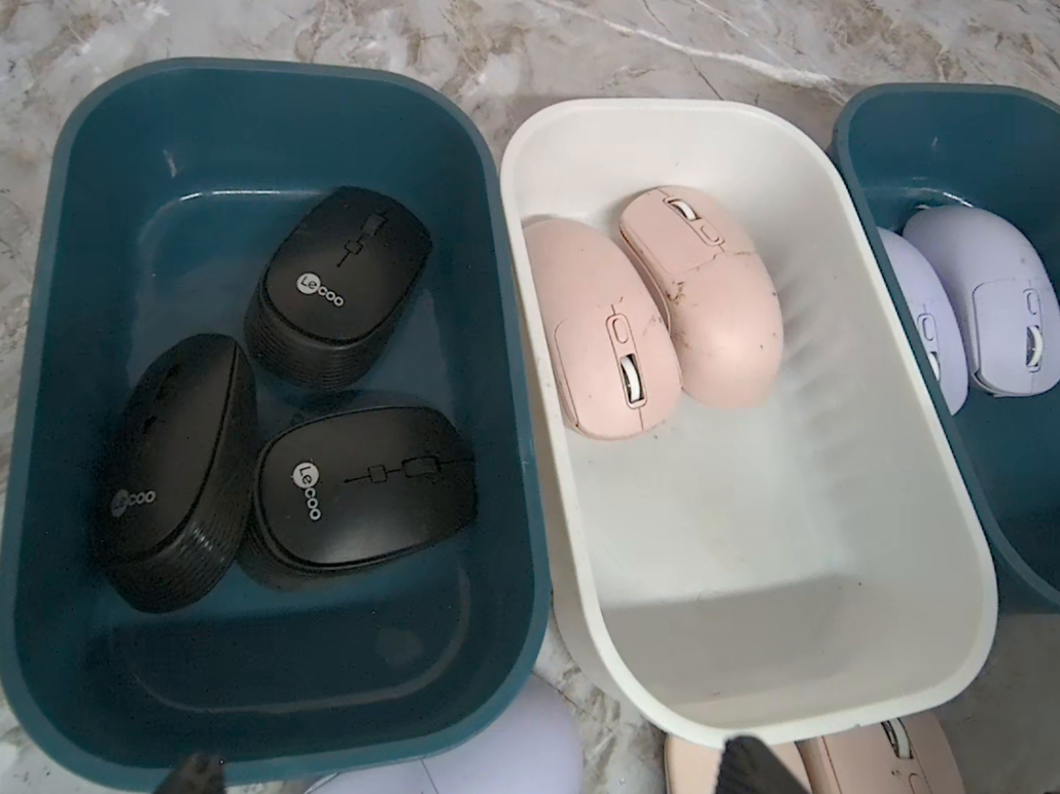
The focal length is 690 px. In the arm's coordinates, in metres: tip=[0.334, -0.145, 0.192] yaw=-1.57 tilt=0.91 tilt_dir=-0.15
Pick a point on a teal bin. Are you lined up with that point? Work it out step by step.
Teal bin: pixel (372, 668)
Going straight down, the gripper lands at: (385, 756)
Gap right in the image ~ -0.001 m
Gap up in the image ~ 0.027 m
Image right, in the arm's axes = (cos(yaw), sin(yaw)) = (cos(-1.57), sin(-1.57)) = (0.001, -1.000)
Image up, in the arm's axes = (-sin(yaw), cos(yaw)) = (1.000, 0.001)
Move = gap right * image right + gap up * image up = -0.001 * (0.001, -1.000) + 0.027 * (1.000, 0.001) = (0.027, 0.001) m
Target = tip + move = (0.334, -0.145) + (0.027, 0.001) = (0.361, -0.144) m
Distance to move = sqrt(0.027**2 + 0.001**2) = 0.027 m
Lined up (within 0.02 m)? 0.027 >= 0.02, so no
